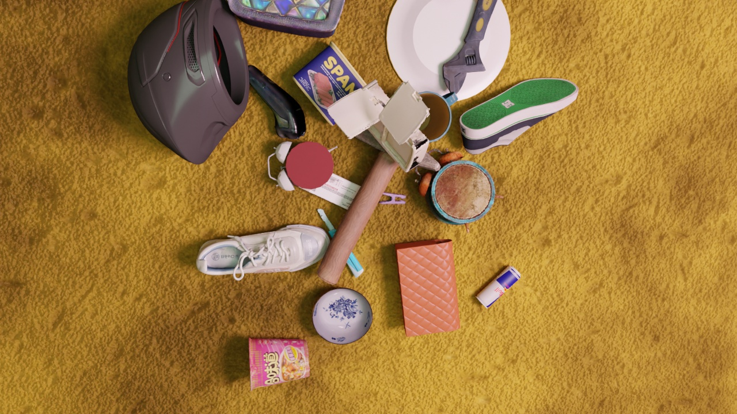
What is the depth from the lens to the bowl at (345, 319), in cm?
101.1
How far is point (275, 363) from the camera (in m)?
0.95
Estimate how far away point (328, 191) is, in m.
0.97
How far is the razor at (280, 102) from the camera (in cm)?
92.7
